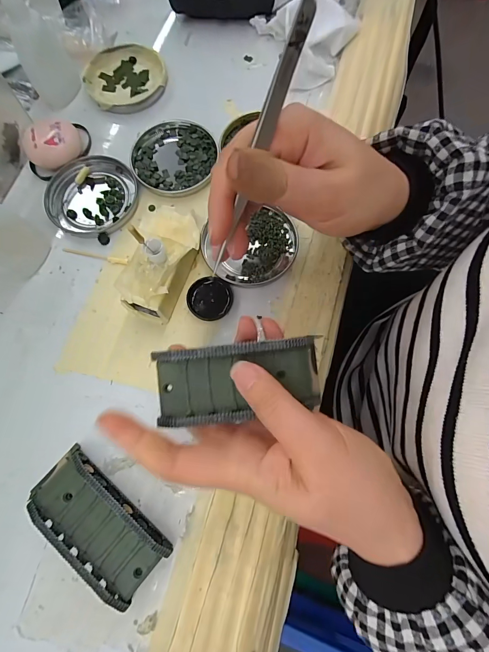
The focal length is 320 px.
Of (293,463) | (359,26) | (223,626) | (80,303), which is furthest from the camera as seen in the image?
(359,26)

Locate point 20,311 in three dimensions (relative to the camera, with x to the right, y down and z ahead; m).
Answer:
(-0.182, -0.012, 0.259)

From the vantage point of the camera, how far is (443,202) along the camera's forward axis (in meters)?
0.19

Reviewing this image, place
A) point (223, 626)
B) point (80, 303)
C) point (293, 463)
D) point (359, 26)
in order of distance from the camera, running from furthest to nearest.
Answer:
point (359, 26), point (80, 303), point (223, 626), point (293, 463)

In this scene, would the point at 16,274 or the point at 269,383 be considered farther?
the point at 16,274

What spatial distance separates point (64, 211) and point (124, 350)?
14.3cm

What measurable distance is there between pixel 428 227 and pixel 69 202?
0.955 ft

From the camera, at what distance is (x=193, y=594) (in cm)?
20.3

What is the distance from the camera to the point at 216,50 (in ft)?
1.12

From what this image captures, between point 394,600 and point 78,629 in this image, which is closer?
point 394,600

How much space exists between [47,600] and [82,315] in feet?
0.64

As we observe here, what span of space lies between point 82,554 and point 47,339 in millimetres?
154

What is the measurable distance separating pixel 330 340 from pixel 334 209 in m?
0.11

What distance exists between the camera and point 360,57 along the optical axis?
1.070ft

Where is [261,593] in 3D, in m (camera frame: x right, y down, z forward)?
(0.011, 0.169, 0.205)

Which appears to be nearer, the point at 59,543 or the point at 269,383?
the point at 269,383

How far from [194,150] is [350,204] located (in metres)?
0.19

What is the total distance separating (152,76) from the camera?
33.0 centimetres

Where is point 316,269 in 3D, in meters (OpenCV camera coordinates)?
(0.060, -0.048, 0.270)

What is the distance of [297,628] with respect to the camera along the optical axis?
29.5 cm

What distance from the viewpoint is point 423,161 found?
20.4 centimetres

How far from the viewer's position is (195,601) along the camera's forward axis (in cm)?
20.2

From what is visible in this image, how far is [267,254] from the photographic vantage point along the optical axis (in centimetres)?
26.8
